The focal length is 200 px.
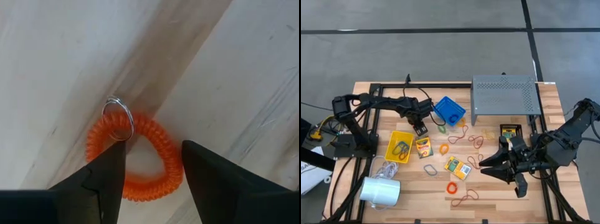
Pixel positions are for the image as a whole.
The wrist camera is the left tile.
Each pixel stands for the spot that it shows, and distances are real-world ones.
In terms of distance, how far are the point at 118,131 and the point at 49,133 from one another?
0.038m

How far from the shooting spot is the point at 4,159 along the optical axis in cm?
10.9

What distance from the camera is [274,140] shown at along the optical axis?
0.341ft

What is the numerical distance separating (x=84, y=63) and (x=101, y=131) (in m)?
0.034

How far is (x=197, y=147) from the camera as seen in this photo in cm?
9.6

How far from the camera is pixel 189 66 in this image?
9.5 cm

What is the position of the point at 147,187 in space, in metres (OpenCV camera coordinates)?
(-0.001, 0.041, 0.109)

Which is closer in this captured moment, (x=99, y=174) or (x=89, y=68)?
(x=99, y=174)

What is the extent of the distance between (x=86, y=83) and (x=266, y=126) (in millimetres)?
91

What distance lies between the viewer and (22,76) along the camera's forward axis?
9.7 cm

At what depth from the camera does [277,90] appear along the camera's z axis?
0.097 metres

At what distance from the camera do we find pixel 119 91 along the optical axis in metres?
0.098

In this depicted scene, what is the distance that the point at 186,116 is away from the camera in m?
0.101

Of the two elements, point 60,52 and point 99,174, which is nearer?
point 99,174

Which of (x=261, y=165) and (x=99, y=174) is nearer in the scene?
(x=99, y=174)

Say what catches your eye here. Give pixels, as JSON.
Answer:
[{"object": "orange coil band", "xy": [149, 163]}, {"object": "metal ring", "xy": [118, 118]}]

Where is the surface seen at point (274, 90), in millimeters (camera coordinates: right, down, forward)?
(58, -10, 97)

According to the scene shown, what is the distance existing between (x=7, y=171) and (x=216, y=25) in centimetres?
13.5
